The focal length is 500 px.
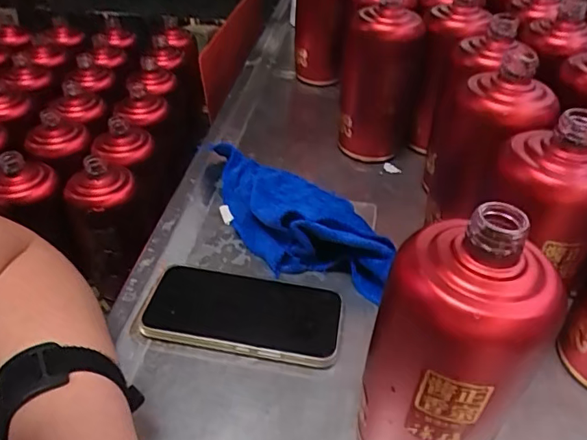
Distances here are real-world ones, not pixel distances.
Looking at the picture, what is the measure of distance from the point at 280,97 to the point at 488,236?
0.582 meters

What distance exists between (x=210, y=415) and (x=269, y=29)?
70.0cm

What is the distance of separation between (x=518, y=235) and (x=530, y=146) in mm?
138

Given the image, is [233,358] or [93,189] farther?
[93,189]

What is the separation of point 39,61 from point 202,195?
1.515ft

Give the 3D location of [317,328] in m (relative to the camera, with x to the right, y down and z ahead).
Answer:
(0.019, 0.086, 0.392)

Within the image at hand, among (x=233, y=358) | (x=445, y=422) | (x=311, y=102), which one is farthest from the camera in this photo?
(x=311, y=102)

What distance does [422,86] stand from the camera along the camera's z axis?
0.512 m

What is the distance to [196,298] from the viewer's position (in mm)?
406

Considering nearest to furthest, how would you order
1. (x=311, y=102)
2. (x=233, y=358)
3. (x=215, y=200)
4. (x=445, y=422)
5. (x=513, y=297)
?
(x=513, y=297) → (x=445, y=422) → (x=233, y=358) → (x=215, y=200) → (x=311, y=102)

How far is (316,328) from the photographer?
392 millimetres

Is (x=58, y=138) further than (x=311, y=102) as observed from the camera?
No

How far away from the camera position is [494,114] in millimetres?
388

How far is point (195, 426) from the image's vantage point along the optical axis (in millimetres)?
337

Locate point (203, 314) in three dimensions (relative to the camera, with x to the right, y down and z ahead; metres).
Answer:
(-0.071, 0.075, 0.393)

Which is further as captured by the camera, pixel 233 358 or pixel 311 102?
pixel 311 102

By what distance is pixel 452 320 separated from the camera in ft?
0.750

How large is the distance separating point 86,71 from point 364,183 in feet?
1.467

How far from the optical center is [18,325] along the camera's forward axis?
0.903 ft

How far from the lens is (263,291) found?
1.374 feet

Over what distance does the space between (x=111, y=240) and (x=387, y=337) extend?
36.9 cm

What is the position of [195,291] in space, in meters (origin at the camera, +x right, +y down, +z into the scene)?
(-0.082, 0.060, 0.413)

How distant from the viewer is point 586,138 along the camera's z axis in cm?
30.8
